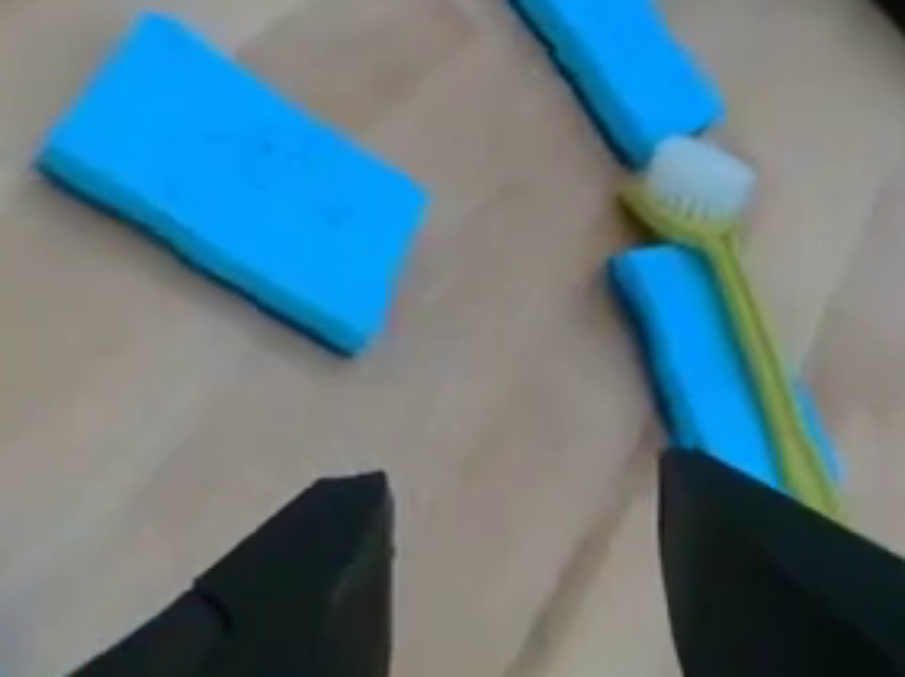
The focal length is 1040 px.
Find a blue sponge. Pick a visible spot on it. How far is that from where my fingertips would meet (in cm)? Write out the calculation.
Where the fingertips would meet: pixel (515, 487), depth: about 11.0 cm
Blue sponge: pixel (287, 213), depth: about 30.4 cm
Ahead = object depth - fingertip depth = 30.4 - 11.0 = 19.4 cm
Right of the fingertips: about -4.9 cm
Down from the fingertips: about -4.6 cm
Straight-line distance = sqrt(ahead^2 + right^2 + down^2) = sqrt(19.4^2 + (-4.9)^2 + (-4.6)^2) = 20.5 cm
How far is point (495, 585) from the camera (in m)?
0.302
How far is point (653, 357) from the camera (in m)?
0.370
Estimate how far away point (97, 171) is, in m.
0.278
